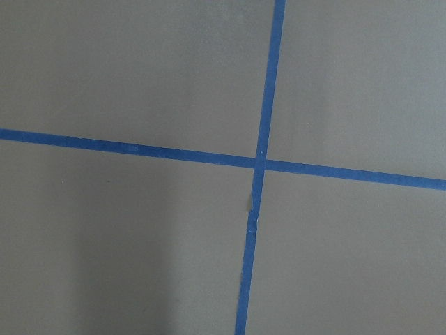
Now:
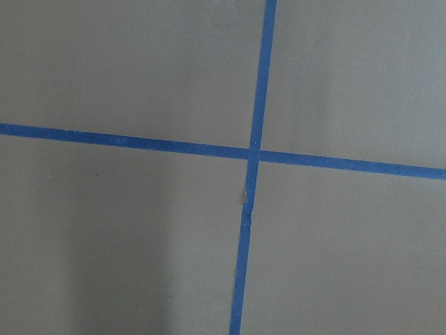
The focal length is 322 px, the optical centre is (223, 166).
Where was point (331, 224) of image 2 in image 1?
[334, 232]
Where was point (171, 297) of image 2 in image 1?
[178, 301]
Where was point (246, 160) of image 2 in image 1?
[252, 169]
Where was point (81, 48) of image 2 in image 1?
[95, 59]
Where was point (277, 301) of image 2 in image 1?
[280, 306]
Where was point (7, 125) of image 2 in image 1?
[23, 132]
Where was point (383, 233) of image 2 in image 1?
[384, 241]
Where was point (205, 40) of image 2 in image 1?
[214, 54]
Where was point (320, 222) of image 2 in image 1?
[324, 229]
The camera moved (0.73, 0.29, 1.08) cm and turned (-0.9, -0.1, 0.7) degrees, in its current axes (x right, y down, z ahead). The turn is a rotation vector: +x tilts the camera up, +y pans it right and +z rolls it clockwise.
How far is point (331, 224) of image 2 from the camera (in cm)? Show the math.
In image 1: (334, 232)
Lens distortion: small
With the camera's turn undone = (334, 232) rotated by (0.9, 0.1, -0.7) degrees = (335, 225)
Shift in x = 335 - 331 = 4 px, too small to triangulate
Estimated depth: about 30.6 cm
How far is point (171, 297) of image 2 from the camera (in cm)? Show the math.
In image 1: (178, 301)
Lens distortion: small
With the camera's turn undone = (178, 301) rotated by (0.9, 0.1, -0.7) degrees = (180, 296)
Shift in x = 180 - 171 = 9 px, too small to triangulate
Estimated depth: about 30.1 cm
